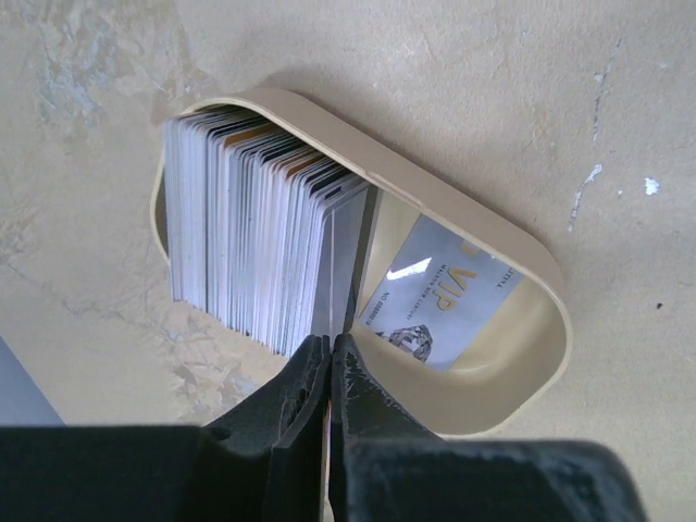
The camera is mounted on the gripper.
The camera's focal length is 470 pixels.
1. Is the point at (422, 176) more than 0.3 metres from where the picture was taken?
No.
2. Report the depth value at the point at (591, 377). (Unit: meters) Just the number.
0.226
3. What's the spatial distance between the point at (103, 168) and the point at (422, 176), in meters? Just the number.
0.191
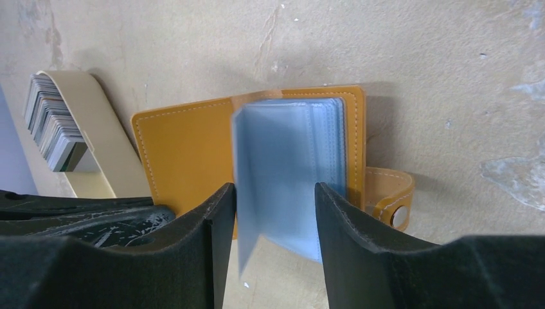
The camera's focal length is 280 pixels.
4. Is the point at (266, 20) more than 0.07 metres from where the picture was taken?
Yes.
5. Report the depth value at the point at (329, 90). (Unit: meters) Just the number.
0.132
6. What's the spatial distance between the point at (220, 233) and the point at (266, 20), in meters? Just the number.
0.131
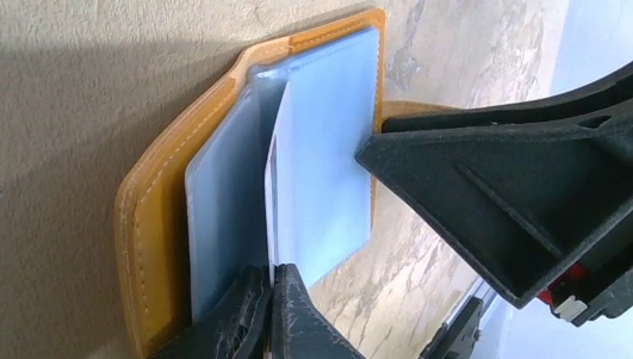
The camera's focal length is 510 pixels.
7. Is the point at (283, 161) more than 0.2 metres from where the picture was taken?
No.
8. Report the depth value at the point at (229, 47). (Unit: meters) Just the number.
0.142
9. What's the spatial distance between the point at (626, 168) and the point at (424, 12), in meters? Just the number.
0.116
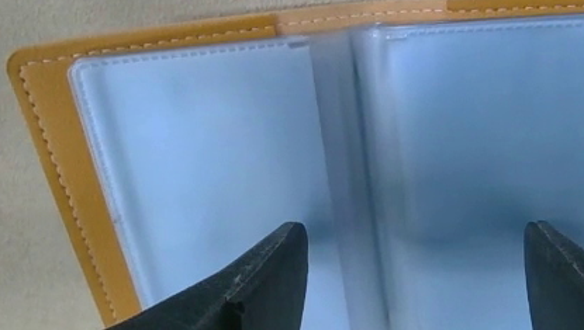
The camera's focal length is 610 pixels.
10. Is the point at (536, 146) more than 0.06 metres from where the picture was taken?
Yes.
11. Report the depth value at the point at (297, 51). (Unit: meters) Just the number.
0.139
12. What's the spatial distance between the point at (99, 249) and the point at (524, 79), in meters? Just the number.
0.118
